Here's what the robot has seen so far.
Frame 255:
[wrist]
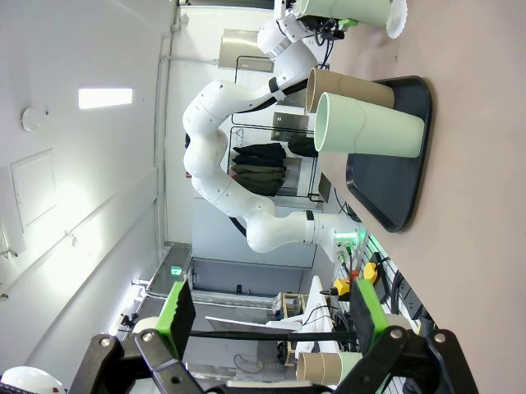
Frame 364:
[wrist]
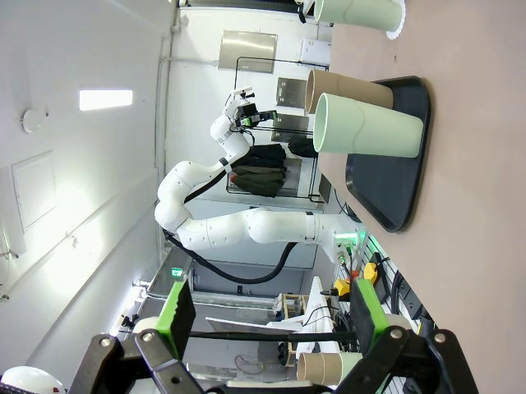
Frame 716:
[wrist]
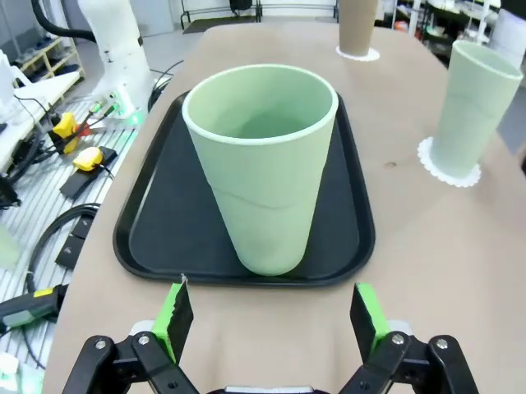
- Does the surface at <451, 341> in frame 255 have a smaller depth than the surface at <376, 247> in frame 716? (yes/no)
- Yes
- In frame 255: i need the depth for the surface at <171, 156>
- ~4.63 m
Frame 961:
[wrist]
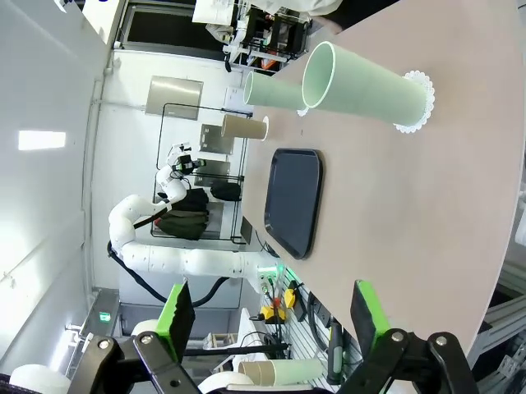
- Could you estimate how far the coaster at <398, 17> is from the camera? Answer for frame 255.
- ~0.46 m
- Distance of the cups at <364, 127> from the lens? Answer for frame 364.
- ~0.38 m
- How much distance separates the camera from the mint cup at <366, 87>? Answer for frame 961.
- ~0.32 m
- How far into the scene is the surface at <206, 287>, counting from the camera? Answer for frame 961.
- ~4.50 m
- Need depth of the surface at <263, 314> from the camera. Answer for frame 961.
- ~1.12 m
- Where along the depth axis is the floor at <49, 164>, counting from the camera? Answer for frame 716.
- ~0.62 m
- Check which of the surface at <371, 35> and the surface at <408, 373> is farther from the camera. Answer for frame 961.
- The surface at <371, 35>
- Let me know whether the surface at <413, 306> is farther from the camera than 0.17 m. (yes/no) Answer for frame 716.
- Yes
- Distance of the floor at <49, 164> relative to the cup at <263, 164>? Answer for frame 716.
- ~0.74 m
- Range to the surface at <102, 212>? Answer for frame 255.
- ~2.82 m
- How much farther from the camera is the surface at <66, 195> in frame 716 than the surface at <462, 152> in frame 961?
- 0.24 m
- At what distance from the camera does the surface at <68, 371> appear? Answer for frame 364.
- ~2.02 m
